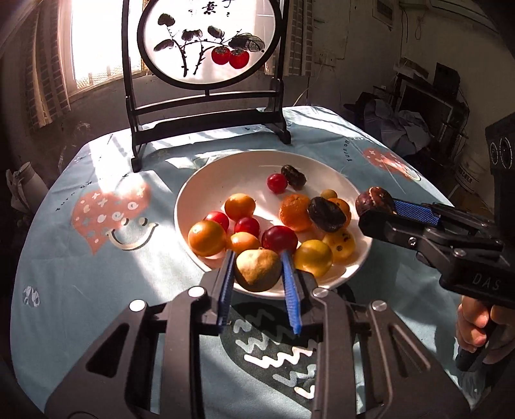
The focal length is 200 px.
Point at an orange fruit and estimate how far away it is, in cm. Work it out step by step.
Position in the image: (238, 205)
Edges: (224, 210), (254, 201)
Size in the image = √((254 − 224)² + (210 − 201)²) = 31 px
Actual size ≈ 3.8 cm
Depth = focal length × actual size ÷ size in the image = 200 × 3.8 ÷ 31 = 24.5 cm
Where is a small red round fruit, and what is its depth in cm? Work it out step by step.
Position in the image: (276, 182)
Edges: (266, 183), (287, 183)
Size in the image = 287 − 266 = 21 px
Actual size ≈ 3.2 cm
Depth = focal length × actual size ÷ size in the image = 200 × 3.2 ÷ 21 = 30.5 cm
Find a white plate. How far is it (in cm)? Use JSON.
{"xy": [240, 172], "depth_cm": 32.2}
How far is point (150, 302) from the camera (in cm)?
16.7
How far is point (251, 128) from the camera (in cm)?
51.2
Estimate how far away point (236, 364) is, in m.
0.14
